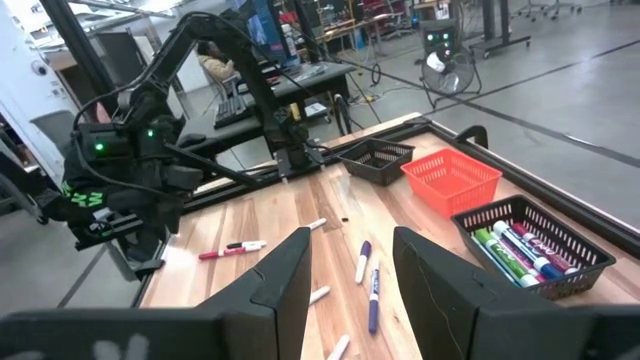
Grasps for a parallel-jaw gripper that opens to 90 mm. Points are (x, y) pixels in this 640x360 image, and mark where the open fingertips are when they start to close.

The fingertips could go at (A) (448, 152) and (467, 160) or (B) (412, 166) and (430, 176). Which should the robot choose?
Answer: B

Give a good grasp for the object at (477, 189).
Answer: [[415, 200], [430, 182]]

